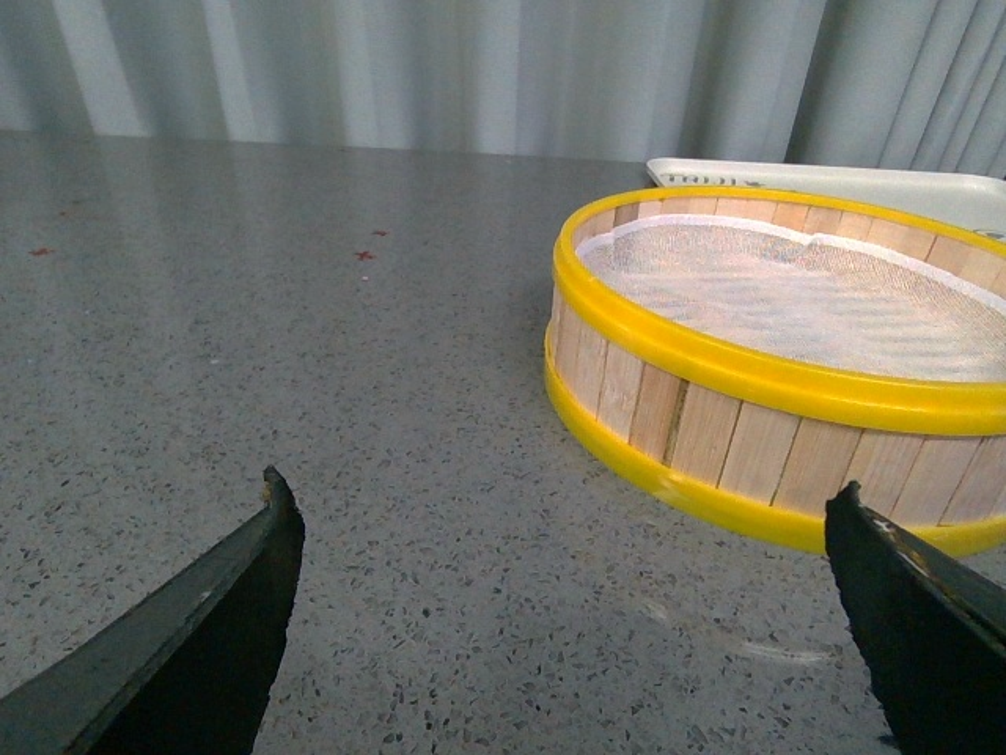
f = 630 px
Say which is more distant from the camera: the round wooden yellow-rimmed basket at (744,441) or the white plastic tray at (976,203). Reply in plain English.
That would be the white plastic tray.

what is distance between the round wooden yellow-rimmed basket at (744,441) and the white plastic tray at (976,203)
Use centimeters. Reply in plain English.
About 62.9 cm apart.

